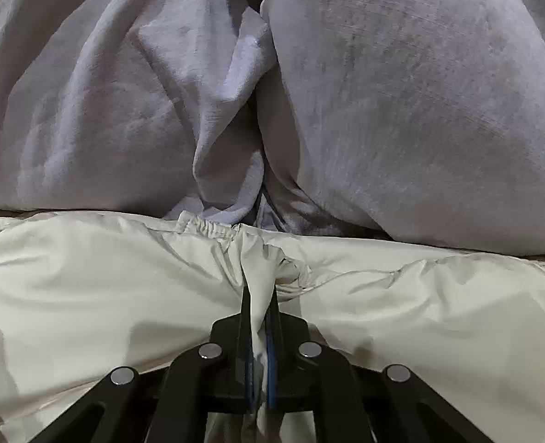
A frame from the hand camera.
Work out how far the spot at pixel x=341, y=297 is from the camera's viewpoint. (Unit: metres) Around 0.128 m.
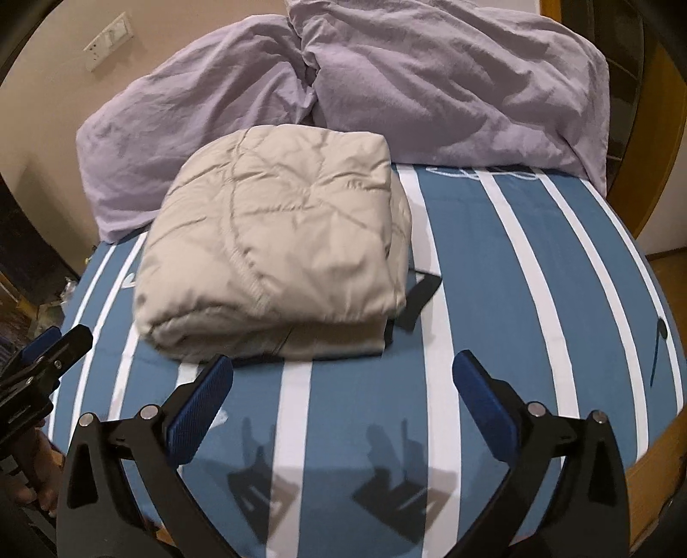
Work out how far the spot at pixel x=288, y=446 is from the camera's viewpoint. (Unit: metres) Around 0.198 m.
